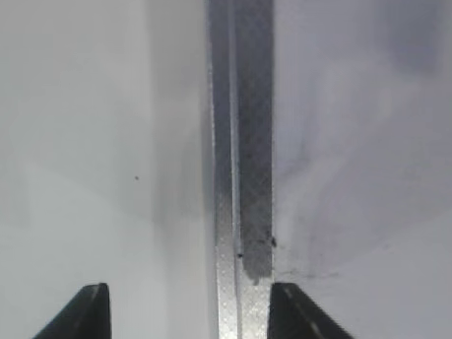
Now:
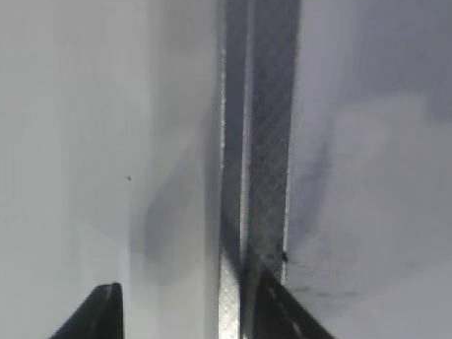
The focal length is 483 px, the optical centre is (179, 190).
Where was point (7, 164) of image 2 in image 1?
[33, 168]
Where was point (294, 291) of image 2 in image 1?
[284, 272]
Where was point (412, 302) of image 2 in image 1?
[390, 279]
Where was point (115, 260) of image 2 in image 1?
[127, 249]
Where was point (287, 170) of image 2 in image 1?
[271, 165]
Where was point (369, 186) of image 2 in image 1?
[344, 177]
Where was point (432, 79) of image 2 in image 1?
[392, 81]
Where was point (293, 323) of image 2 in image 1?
on the gripper
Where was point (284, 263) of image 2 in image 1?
[273, 248]
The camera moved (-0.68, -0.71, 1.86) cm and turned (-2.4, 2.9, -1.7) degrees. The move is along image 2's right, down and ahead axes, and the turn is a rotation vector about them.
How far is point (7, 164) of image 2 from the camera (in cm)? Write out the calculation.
Same point in image 1: (33, 168)
Lens distortion: small
Without the rotation = (33, 168) rotated by (2.4, -2.9, 1.7) degrees = (6, 142)
Parallax in y = 142 - 164 = -22 px
Pixels from centre = 142 - 190 = -48 px
Depth = (focal length * move down - pixels from centre * move ahead) / parallax = (483 * (-0.71) - (-48) * 1.86) / (-22) = (-342.93 - (-89.28)) / (-22) = -253.65 / (-22) = 11.5 cm
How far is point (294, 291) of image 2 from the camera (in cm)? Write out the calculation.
Same point in image 1: (284, 272)
Lens distortion: small
Without the rotation = (284, 272) rotated by (2.4, -2.9, 1.7) degrees = (256, 253)
Parallax in x = 256 - 294 = -38 px
Pixels from centre = 256 - 179 = 77 px
Depth = (focal length * move right - pixels from centre * move ahead) / parallax = (483 * (-0.68) - 77 * 1.86) / (-38) = (-328.44 - 143.22) / (-38) = -471.66 / (-38) = 12.4 cm
